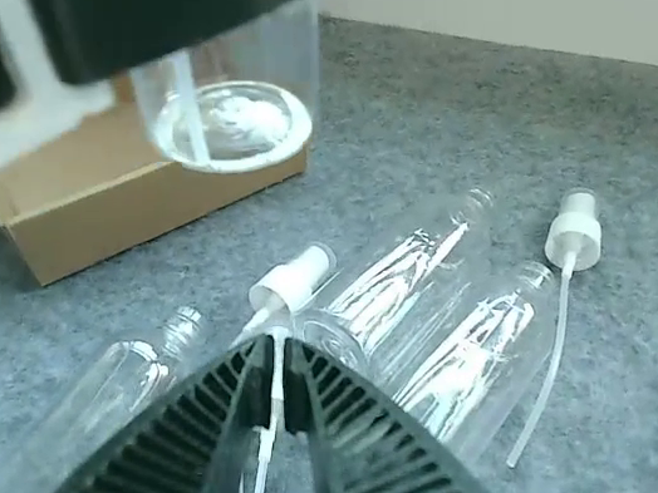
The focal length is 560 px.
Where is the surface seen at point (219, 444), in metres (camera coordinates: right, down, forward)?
(-0.018, 0.033, 0.093)

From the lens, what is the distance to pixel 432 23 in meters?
0.438

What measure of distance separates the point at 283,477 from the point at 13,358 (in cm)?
12.9

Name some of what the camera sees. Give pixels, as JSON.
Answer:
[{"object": "white tube", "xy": [274, 379]}]

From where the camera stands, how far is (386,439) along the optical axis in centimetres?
9.4

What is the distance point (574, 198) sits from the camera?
0.273 m

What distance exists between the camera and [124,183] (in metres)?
0.250

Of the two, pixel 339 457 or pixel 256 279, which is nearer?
pixel 339 457

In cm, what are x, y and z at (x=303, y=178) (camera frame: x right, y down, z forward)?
(-1.5, -3.8, 31.9)

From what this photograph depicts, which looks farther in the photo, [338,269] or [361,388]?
[338,269]

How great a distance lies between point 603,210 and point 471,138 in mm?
86

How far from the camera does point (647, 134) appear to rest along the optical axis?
333mm

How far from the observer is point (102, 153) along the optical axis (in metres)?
0.340

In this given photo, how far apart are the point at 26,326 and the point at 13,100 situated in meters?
0.207

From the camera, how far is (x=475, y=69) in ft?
1.298

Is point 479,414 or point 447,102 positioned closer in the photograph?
point 479,414

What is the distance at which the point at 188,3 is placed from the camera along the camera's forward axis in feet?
0.236

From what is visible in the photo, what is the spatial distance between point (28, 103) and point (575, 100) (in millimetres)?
355
